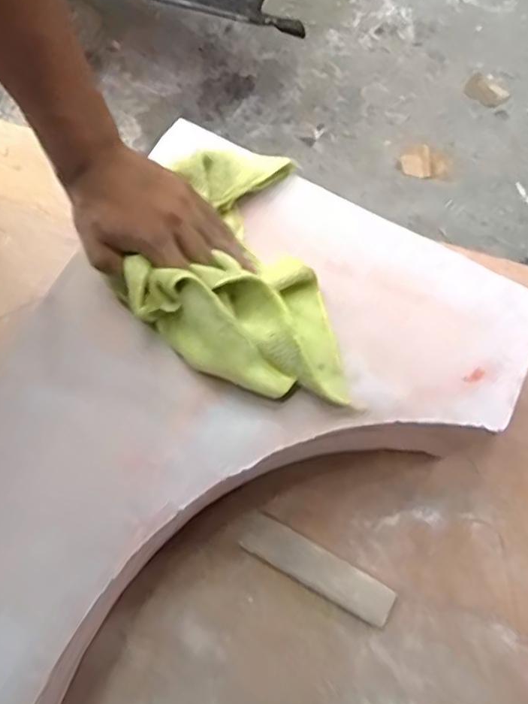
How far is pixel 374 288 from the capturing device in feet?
1.76

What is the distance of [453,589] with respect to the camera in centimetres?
57.4

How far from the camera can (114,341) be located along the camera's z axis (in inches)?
19.62

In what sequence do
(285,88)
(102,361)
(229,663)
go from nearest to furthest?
(102,361), (229,663), (285,88)

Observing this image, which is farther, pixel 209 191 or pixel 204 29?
pixel 204 29

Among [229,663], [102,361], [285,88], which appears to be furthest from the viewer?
[285,88]

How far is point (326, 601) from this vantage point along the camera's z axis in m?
0.56

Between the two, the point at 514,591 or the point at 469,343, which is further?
the point at 514,591

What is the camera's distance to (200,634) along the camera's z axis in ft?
1.79

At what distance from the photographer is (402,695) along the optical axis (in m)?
0.54

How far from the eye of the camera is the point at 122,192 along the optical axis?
454 mm

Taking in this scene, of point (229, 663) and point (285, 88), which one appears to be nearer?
point (229, 663)

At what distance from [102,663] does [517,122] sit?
113.5cm

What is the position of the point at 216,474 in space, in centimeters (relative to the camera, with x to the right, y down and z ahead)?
(-3.7, 9.5, 46.4)

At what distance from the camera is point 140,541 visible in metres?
0.44

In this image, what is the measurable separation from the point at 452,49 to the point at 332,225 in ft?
2.84

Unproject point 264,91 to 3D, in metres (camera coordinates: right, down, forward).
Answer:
(0.000, -0.483, 1.107)

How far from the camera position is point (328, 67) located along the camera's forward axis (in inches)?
45.76

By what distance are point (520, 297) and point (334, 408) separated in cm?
20.1

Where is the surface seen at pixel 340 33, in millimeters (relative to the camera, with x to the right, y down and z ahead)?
(154, -642, 1204)

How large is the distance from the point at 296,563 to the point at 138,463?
20.1cm

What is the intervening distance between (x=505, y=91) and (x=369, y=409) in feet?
3.12

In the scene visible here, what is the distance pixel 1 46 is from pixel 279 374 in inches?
11.41
